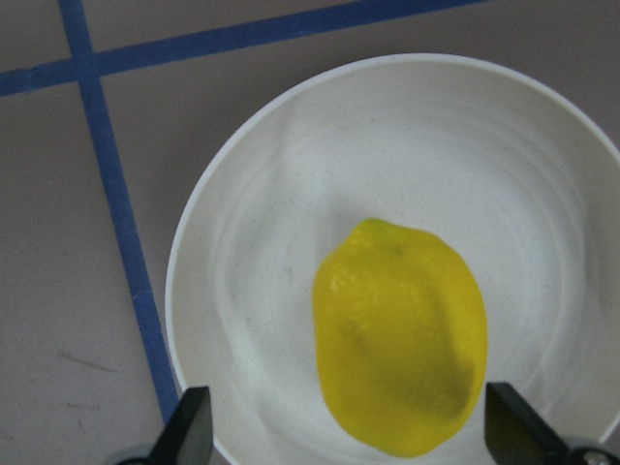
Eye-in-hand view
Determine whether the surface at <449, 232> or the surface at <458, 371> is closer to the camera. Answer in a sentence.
The surface at <458, 371> is in front.
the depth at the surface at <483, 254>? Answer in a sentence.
The camera is 7.9 in from the surface at <483, 254>.
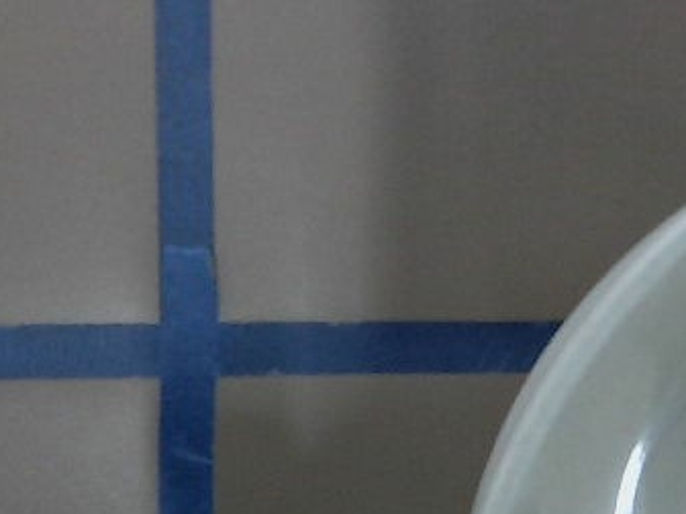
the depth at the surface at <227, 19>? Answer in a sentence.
The camera is 6.8 in from the surface at <227, 19>.
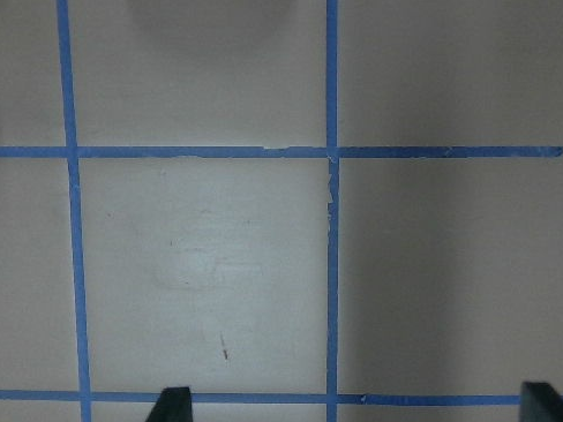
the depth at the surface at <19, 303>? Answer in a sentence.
The camera is 21.0 in from the surface at <19, 303>.
